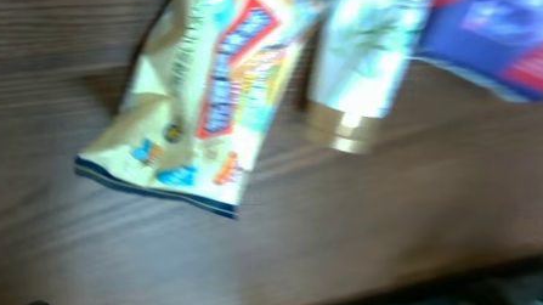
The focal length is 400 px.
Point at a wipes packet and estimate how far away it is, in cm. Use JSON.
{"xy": [175, 151], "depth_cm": 24.6}
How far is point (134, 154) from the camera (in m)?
0.239
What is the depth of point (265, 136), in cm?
30.7
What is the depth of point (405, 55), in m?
0.242
